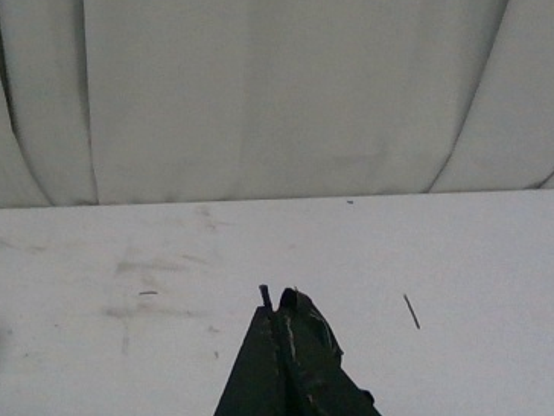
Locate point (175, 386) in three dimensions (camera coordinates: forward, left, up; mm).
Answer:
(417, 70, -123)

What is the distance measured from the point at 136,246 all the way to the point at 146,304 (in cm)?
7.6

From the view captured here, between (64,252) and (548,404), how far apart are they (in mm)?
395

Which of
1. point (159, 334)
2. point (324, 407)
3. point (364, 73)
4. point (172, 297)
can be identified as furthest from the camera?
point (364, 73)

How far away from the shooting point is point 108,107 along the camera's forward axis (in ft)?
1.676

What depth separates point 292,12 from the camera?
0.487 meters

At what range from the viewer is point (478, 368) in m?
0.456

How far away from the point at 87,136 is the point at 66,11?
0.119 metres

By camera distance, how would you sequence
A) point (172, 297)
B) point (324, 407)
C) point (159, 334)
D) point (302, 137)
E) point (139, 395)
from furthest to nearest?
point (302, 137), point (172, 297), point (159, 334), point (139, 395), point (324, 407)

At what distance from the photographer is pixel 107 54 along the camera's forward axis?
18.75 inches

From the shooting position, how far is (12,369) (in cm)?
41.8

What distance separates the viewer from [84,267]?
1.690 ft

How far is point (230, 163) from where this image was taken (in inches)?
22.87

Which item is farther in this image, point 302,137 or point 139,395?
point 302,137

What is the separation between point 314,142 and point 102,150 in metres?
0.197

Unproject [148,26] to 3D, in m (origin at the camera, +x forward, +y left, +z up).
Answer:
(0.471, 0.103, 0.145)

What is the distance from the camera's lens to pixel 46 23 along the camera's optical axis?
45.1cm

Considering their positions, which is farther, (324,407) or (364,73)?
(364,73)

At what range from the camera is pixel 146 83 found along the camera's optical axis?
503 mm

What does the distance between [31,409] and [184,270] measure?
0.574ft

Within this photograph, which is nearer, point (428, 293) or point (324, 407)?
point (324, 407)

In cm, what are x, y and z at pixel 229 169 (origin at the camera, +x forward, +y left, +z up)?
(58.5, 4.7, 3.7)

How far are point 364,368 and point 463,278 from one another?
14.2 centimetres
